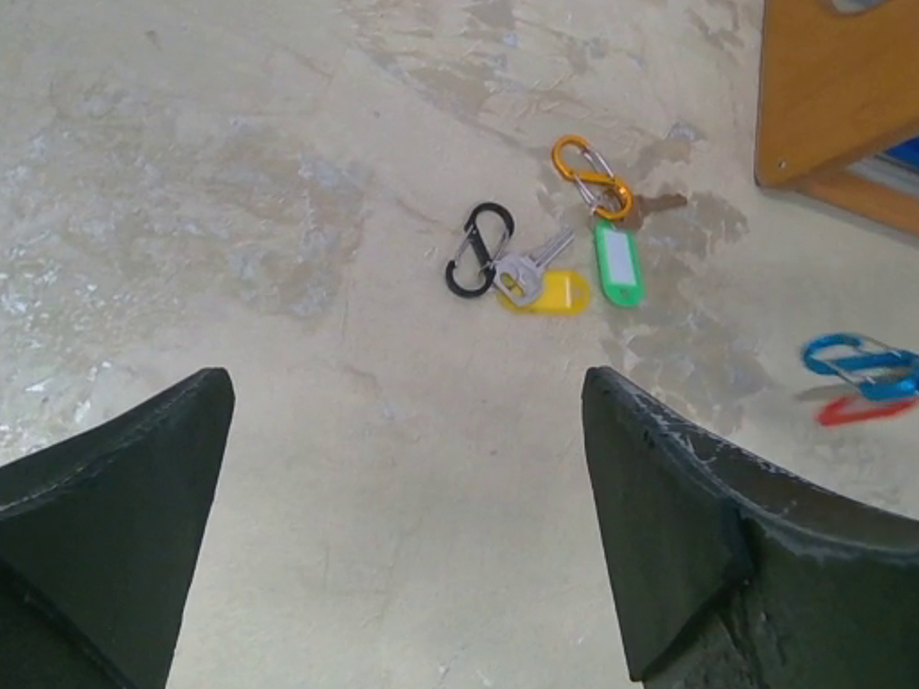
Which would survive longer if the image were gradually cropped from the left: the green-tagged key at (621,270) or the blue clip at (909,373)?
The blue clip.

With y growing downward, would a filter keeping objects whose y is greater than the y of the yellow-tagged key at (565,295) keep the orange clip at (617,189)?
No.

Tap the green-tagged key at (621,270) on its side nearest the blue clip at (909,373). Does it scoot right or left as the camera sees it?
Left.

